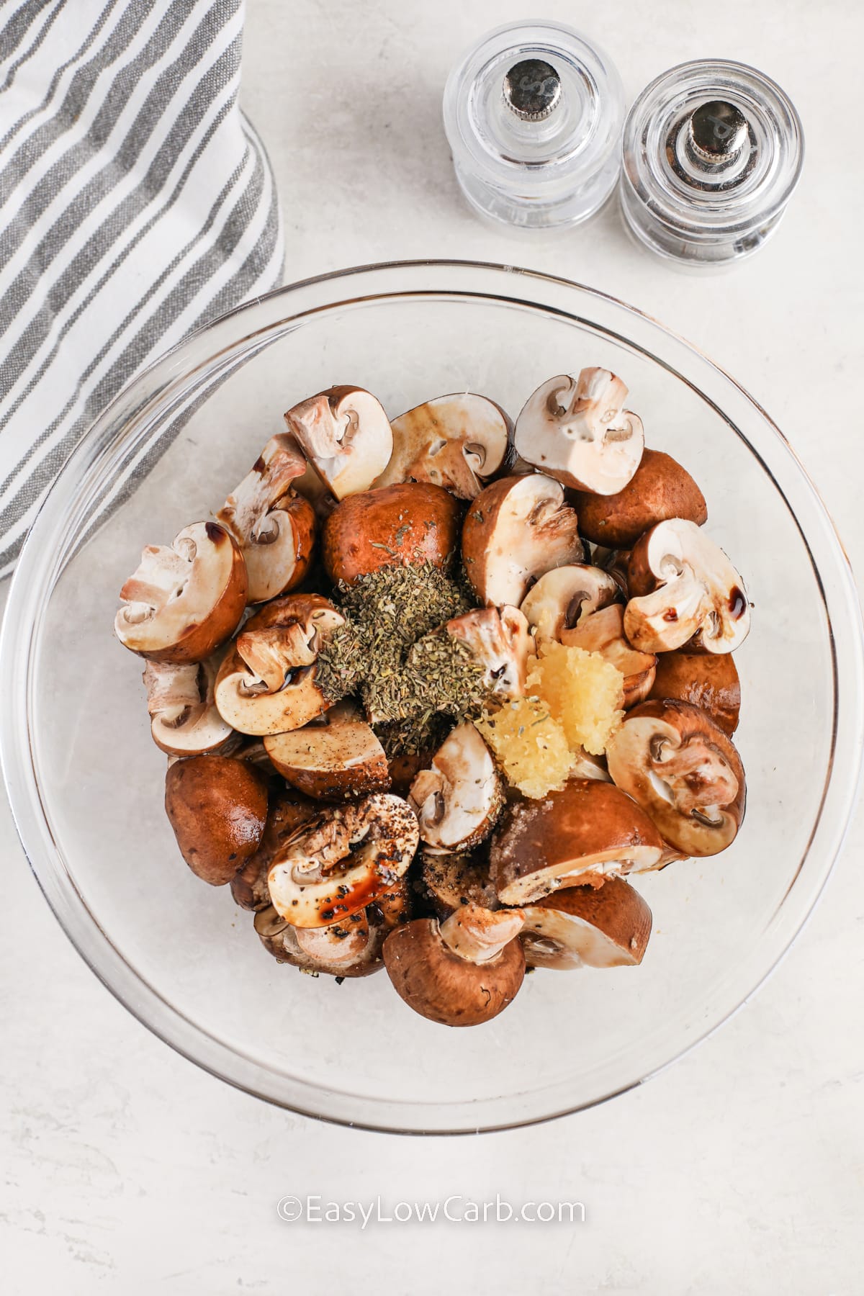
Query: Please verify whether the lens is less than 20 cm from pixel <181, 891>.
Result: nope
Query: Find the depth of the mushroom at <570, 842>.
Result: It's roughly 33.9 cm from the lens.
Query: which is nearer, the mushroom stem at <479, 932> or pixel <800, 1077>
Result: The mushroom stem at <479, 932> is in front.
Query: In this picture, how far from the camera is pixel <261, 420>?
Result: I'd estimate 42.9 cm.
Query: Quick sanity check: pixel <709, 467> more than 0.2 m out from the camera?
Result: yep
